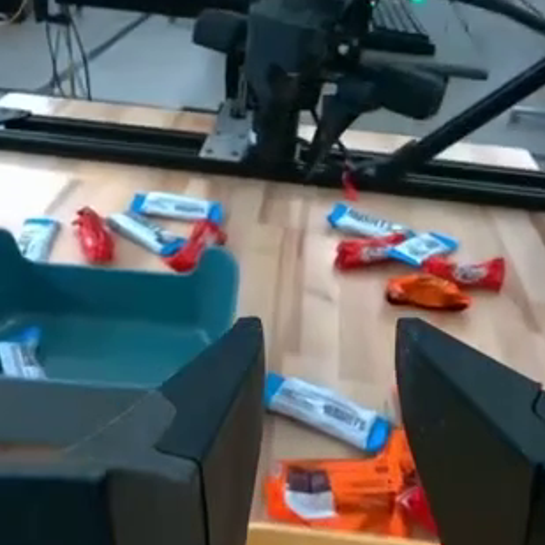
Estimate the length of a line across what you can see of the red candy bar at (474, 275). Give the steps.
True size ≈ 6.5 cm
Edges: (436, 275), (503, 275)
Size in the image = 503 − 436 = 67 px
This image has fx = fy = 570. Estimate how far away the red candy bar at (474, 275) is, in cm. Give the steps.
Depth = focal length × true size / size in the image = 570 × 6.5 / 67 = 55.3 cm
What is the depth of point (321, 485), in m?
0.33
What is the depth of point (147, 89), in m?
3.18
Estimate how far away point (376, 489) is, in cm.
33.8
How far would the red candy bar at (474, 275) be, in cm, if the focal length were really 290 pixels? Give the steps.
Depth = focal length × true size / size in the image = 290 × 6.5 / 67 = 28.1 cm
